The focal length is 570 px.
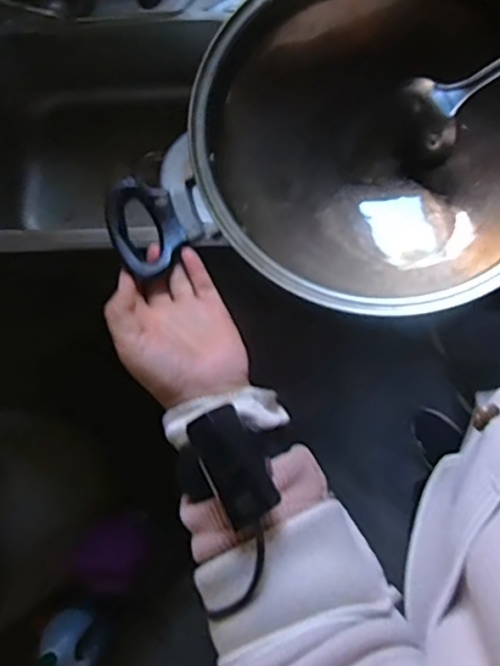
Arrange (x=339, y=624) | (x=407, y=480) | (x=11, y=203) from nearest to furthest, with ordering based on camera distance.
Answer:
(x=339, y=624) < (x=11, y=203) < (x=407, y=480)

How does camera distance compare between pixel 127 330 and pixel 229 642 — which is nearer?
pixel 229 642

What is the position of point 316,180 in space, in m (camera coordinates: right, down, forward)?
(0.072, -0.166, 0.586)

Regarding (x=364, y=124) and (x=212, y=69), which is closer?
(x=212, y=69)

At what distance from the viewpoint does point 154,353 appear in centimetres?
41.9

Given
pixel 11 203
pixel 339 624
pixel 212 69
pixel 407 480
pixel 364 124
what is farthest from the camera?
pixel 407 480

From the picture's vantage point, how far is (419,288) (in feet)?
1.679

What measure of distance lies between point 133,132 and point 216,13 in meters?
0.282

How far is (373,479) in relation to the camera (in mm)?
1308

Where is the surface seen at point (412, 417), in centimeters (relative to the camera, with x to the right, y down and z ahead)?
(38.2, 18.5, 134.0)

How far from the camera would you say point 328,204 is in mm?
573

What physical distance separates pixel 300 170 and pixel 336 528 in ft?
1.140

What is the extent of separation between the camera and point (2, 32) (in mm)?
782

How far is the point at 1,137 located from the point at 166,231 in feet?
1.797

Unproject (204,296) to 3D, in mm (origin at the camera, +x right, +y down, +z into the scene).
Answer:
(-37, -35, 493)

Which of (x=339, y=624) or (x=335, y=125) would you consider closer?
(x=339, y=624)

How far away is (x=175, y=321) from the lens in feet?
1.535

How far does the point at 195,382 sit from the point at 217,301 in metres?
0.093

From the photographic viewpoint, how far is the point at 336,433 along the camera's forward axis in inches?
52.56

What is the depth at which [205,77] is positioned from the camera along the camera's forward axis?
505 mm

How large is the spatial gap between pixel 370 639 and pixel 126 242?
1.142 feet

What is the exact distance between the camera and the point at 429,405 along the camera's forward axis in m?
1.337

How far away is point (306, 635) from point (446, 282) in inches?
11.78
